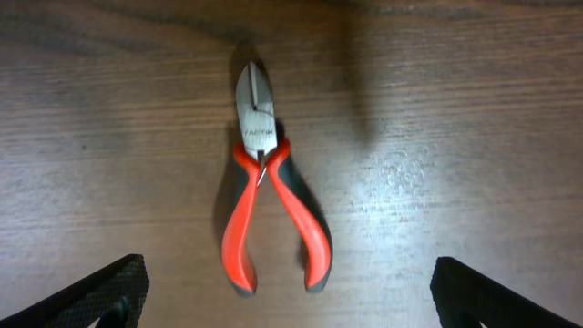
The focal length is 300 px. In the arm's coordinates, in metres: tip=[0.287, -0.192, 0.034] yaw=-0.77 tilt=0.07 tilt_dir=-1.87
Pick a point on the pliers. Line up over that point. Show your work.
Pliers: at (260, 155)
Spot straight below the gripper: (286, 216)
Gap right in the picture ~ -0.010 m
Gap up in the picture ~ 0.026 m
Picture right, in the arm's axes = (cos(yaw), sin(yaw)) = (cos(-0.77), sin(-0.77)) = (0.718, -0.696)
Picture up, in the arm's axes = (-sin(yaw), cos(yaw)) = (0.696, 0.718)
Move = gap right * picture right + gap up * picture up = -0.010 * (0.718, -0.696) + 0.026 * (0.696, 0.718) = (0.011, 0.026) m
New position = tip + move = (0.287, -0.192) + (0.011, 0.026) = (0.298, -0.166) m
Distance to move = sqrt(0.011**2 + 0.026**2) = 0.028 m
Lined up already (within 0.02 m)? 0.028 >= 0.02, so no
